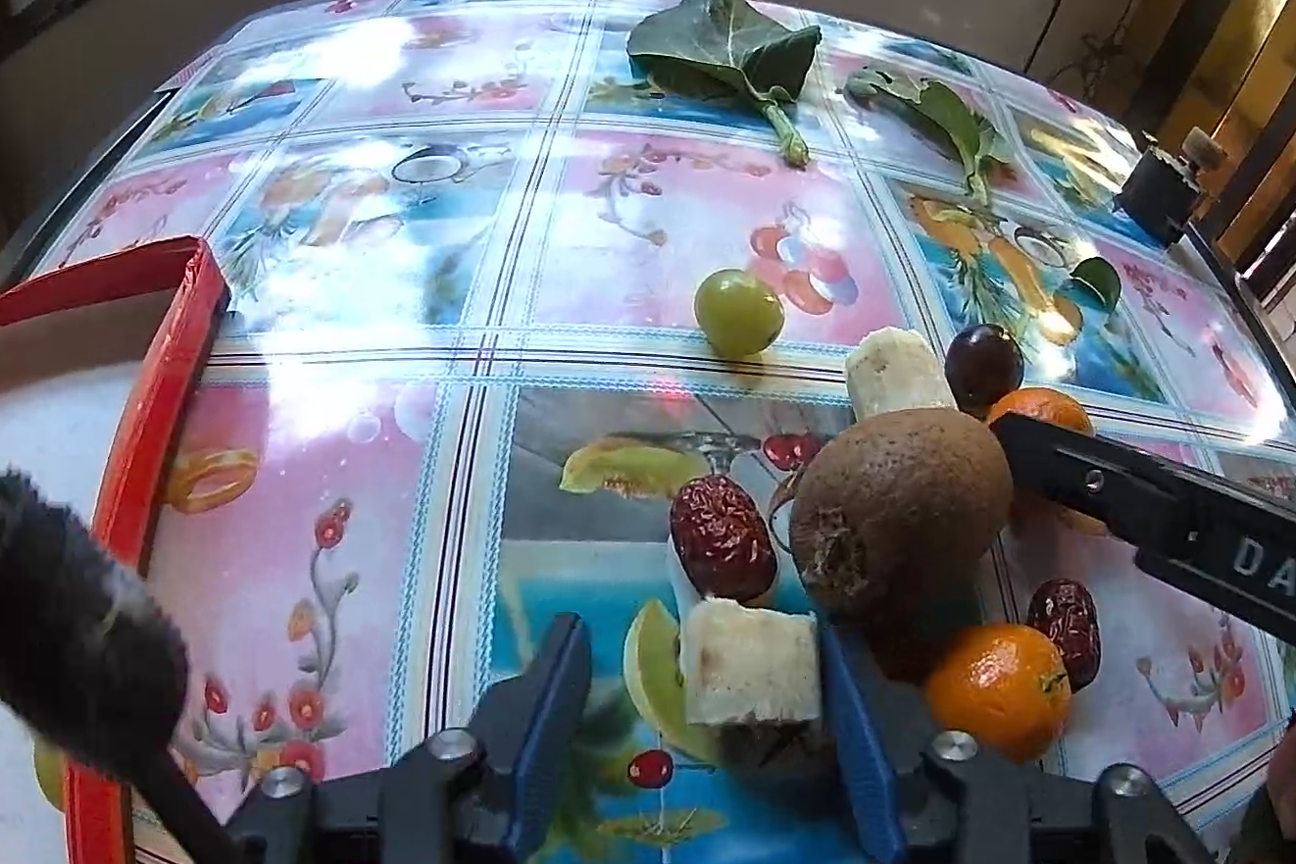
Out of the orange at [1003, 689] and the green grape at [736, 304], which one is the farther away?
the green grape

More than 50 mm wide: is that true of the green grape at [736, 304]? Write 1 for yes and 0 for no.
0

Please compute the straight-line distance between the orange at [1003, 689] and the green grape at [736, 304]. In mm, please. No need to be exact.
117 mm

